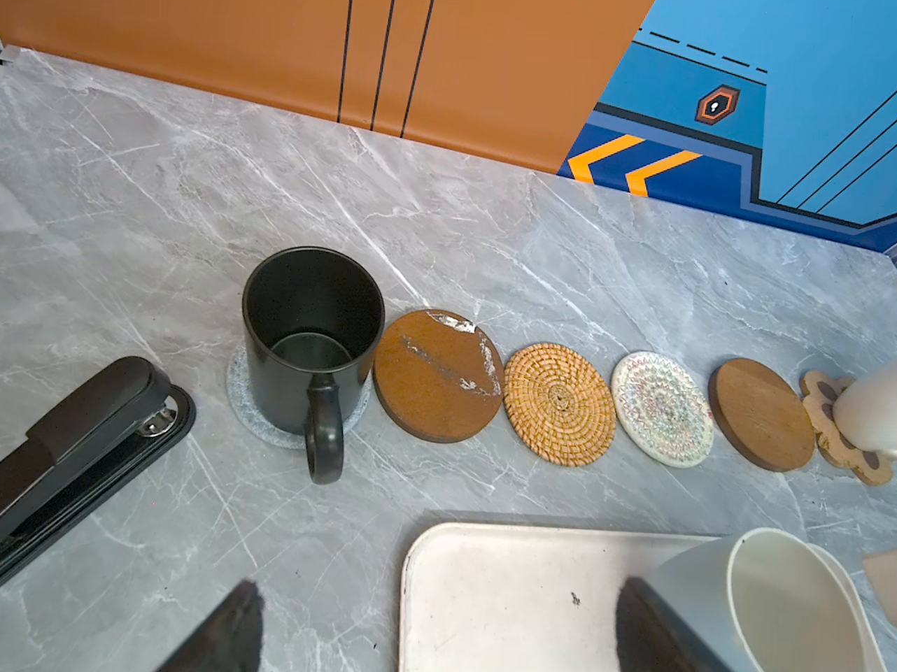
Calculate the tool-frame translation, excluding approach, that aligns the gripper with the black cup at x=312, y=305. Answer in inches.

Shift 3.5 in to the left and 1.6 in down.

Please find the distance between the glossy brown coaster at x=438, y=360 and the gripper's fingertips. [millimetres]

Something like 293 mm.

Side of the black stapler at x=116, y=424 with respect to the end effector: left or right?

Pretty sure it's left.

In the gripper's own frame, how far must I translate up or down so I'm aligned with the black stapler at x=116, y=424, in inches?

The gripper should go 2.7 in down.

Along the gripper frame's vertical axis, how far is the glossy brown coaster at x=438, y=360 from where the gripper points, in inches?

Move 3.9 in down.

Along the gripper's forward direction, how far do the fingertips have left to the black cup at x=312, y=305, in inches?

I'd say 9.8 in.

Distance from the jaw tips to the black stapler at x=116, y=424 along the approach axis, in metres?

The black stapler at x=116, y=424: 0.155 m.

